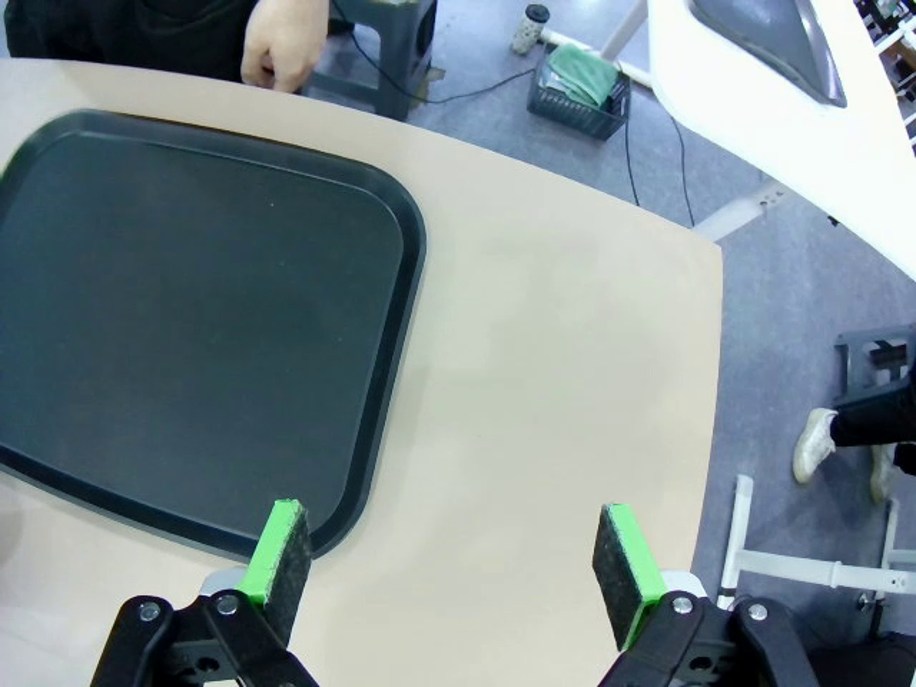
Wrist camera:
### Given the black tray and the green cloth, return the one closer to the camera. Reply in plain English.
Between the black tray and the green cloth, the one closer to the camera is the black tray.

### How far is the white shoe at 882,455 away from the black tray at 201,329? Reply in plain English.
A straight line from the white shoe at 882,455 to the black tray at 201,329 would be 1948mm long.

